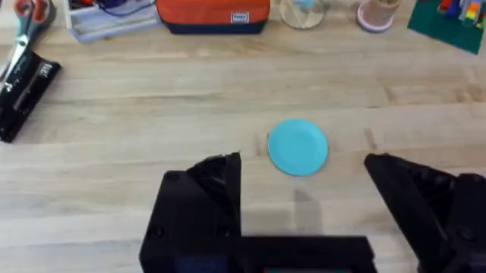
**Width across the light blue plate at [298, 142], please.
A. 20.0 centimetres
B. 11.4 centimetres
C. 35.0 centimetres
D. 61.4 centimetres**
B. 11.4 centimetres

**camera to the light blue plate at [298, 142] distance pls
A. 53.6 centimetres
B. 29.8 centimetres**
A. 53.6 centimetres

